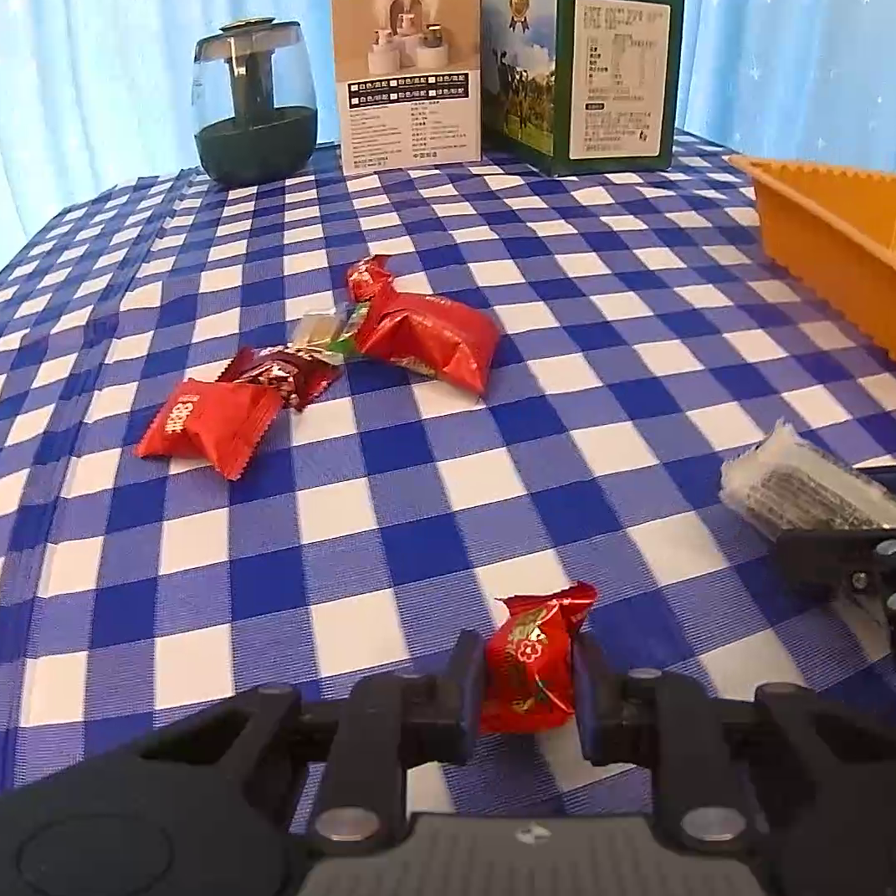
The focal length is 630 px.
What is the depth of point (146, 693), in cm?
16.1
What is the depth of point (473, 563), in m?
0.206
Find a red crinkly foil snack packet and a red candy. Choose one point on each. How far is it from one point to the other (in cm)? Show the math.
Red crinkly foil snack packet: at (429, 335), depth ≈ 25.8 cm
Red candy: at (531, 694), depth ≈ 14.1 cm
Offset in the image plane ≈ 12.2 cm
Depth offset = 25.8 − 14.1 = 11.7 cm
Distance = √(offset in the image plane² + depth offset²) = √(12.2² + 11.7²) = 16.9 cm
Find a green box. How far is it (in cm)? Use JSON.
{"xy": [582, 45], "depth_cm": 41.3}
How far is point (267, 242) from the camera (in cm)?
38.5
